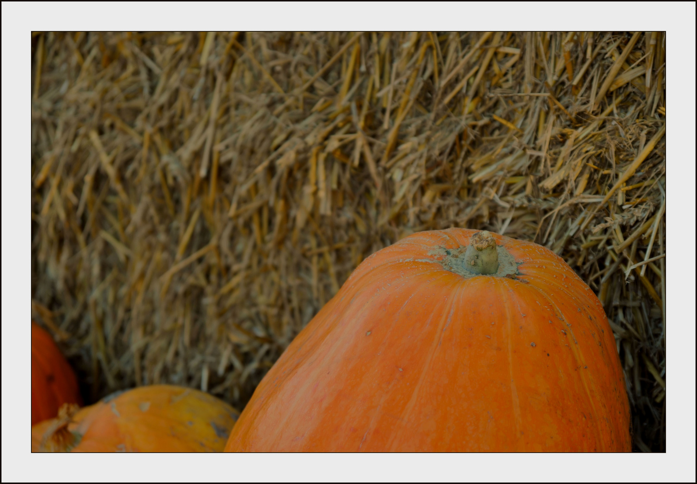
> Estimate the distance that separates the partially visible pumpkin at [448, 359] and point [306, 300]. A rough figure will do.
29 centimeters
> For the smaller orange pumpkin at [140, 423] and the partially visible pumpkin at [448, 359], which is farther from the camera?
the smaller orange pumpkin
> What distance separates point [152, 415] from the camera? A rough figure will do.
67 centimeters
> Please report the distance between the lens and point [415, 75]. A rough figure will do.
66 centimeters
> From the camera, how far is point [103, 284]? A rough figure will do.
83 centimeters
